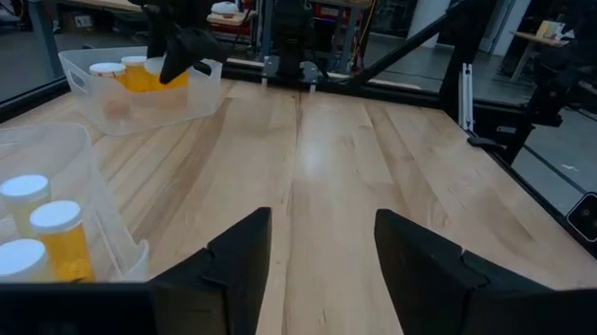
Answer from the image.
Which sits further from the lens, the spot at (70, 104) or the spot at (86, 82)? the spot at (70, 104)
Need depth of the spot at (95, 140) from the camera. 40.7 cm
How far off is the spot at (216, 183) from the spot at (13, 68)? 339.0 cm
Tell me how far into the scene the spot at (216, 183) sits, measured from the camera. 36.4 cm
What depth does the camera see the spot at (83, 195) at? 31.2 cm
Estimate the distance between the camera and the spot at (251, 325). 8.2 cm
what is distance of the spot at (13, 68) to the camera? 268.3 cm
